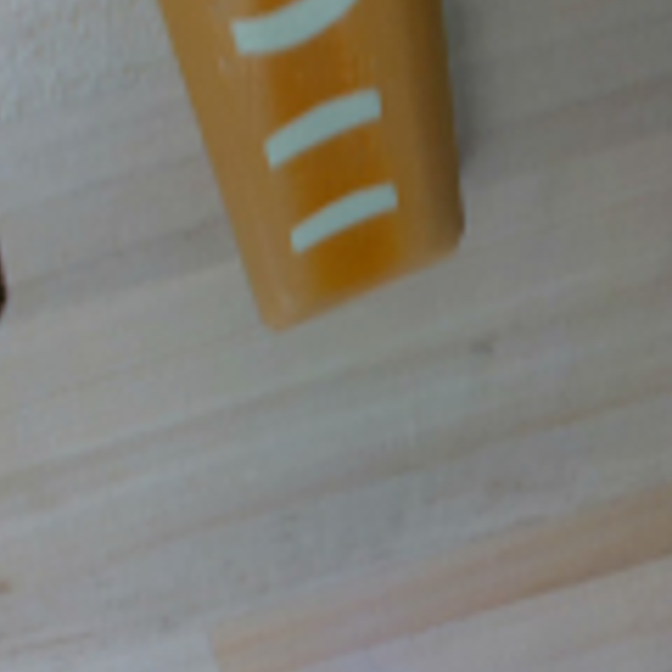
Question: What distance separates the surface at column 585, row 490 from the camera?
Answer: 23.1 cm

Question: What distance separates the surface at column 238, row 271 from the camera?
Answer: 16.3 cm

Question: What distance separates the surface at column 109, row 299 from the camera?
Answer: 16.1 cm

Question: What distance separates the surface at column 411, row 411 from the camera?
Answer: 19.8 cm

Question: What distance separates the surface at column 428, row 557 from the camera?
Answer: 23.8 cm

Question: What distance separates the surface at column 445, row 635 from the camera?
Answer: 26.8 cm

